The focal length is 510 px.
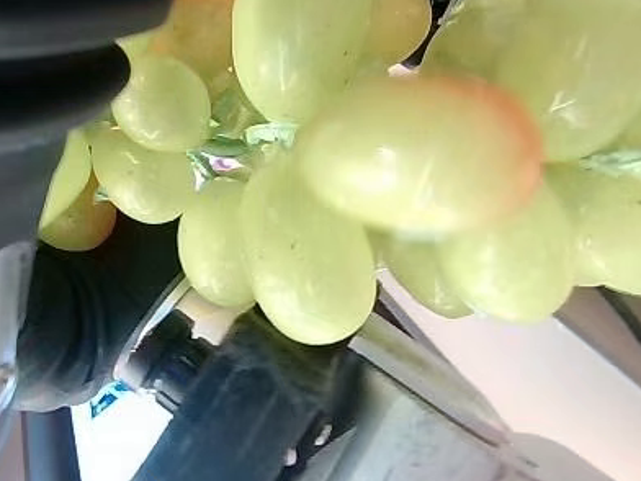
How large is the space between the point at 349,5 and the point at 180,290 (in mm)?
97

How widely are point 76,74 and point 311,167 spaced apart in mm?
40

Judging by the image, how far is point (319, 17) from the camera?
0.079 metres

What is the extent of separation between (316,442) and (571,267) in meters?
0.081

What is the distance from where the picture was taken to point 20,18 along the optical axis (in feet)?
0.156

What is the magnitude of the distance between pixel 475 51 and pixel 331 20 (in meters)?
0.033

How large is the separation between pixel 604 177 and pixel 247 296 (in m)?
0.081

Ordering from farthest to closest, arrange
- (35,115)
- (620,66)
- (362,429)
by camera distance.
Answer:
(362,429), (620,66), (35,115)

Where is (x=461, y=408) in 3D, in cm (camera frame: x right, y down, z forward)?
(4.0, 4.8, 15.3)

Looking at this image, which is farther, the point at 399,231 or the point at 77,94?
the point at 399,231

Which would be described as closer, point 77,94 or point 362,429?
point 77,94

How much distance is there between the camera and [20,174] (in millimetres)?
62

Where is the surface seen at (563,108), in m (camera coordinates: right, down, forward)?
(0.039, -0.021, 0.084)

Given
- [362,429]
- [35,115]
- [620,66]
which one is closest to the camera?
[35,115]

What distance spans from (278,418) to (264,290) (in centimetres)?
5.2

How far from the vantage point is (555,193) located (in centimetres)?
9.0

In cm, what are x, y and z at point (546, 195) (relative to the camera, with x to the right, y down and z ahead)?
(3.8, -0.8, 8.8)

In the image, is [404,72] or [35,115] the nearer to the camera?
[35,115]

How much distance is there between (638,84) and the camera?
0.251 ft

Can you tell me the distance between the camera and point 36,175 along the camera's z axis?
0.218 feet

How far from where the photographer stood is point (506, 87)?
0.090m

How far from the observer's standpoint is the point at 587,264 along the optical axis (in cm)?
9.3

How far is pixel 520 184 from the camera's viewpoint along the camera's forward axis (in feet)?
0.274
